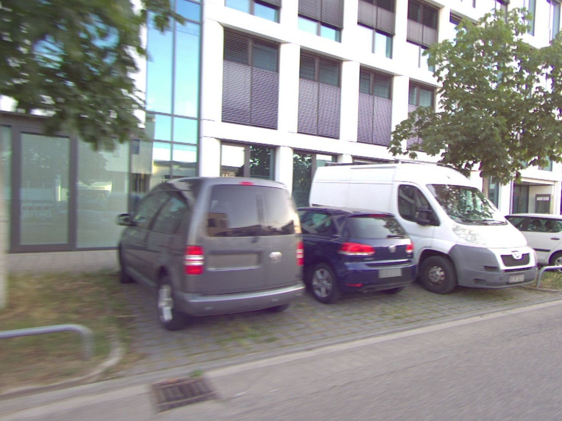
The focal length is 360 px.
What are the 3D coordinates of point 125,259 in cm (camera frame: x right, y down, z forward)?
(-273, 82, 630)

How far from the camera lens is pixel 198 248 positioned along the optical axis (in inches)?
152

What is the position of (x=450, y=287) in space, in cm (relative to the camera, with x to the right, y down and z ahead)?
(321, 141, 679)

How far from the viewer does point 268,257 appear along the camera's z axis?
4.29 meters

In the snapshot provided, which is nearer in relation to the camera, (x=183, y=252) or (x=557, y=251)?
(x=183, y=252)

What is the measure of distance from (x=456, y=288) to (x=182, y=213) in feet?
17.7

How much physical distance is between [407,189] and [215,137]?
6.08 metres

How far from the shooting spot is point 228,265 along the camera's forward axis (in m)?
3.96

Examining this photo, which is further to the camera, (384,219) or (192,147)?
(192,147)

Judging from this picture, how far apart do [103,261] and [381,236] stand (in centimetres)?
589

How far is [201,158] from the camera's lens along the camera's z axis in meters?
10.9

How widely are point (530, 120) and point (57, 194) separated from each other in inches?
457

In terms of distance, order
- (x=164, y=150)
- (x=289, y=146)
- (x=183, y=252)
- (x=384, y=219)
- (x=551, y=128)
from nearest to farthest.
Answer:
(x=183, y=252)
(x=384, y=219)
(x=551, y=128)
(x=164, y=150)
(x=289, y=146)

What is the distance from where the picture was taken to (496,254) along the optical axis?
6131mm

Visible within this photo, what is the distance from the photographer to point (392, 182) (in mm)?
7674

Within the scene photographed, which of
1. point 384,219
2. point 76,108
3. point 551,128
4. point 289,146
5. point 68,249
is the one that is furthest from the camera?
point 289,146

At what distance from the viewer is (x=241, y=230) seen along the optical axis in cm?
410

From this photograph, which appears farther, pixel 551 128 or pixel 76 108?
pixel 551 128

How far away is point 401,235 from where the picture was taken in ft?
19.4

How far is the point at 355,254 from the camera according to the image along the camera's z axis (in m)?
5.38

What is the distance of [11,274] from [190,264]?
12.8ft

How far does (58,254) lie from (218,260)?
21.7ft

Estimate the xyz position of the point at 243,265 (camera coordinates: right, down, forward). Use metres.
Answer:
(-0.43, 0.61, 4.09)
